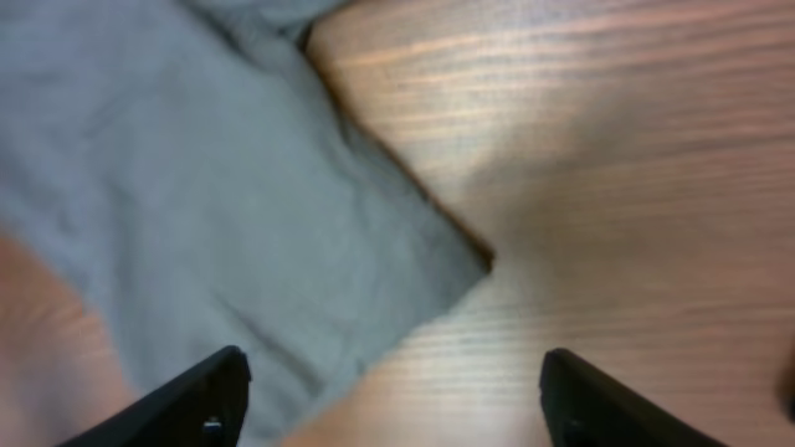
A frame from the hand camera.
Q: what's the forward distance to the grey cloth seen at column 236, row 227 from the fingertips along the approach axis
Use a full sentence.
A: To be level with the grey cloth seen at column 236, row 227, the gripper must still advance 7.4 inches.
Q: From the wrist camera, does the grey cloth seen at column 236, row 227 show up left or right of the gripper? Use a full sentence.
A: To line up with the grey cloth seen at column 236, row 227, the gripper must shift left.
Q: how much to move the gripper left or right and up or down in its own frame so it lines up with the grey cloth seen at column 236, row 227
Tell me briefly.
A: Shift 4.5 inches to the left and 2.1 inches down.
